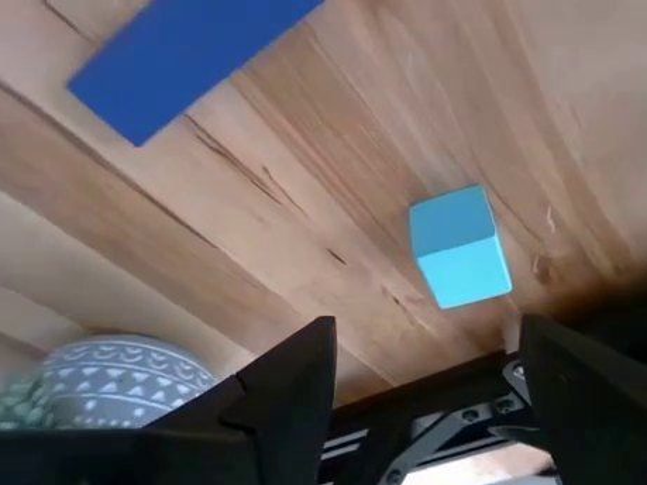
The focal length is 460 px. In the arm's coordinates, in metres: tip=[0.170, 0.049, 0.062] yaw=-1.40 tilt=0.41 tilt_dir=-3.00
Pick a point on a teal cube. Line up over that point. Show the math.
Teal cube: at (456, 241)
Where the gripper would land: (423, 153)
Error right in the image ≈ 0.010 m
Error up in the image ≈ -0.015 m
Image right, in the arm's axes = (cos(yaw), sin(yaw)) = (cos(-1.40), sin(-1.40)) = (0.170, -0.985)
Image up, in the arm's axes = (-sin(yaw), cos(yaw)) = (0.985, 0.170)
Move = error right * image right + error up * image up = 0.010 * (0.170, -0.985) + (-0.015) * (0.985, 0.170) = (-0.013, -0.012) m
Target = tip + move = (0.170, 0.049) + (-0.013, -0.012) = (0.157, 0.037) m
Length of the move = sqrt((-0.013)^2 + (-0.012)^2) = 0.018 m
Lined up before the move (within 0.02 m)? 0.018 < 0.02, so yes
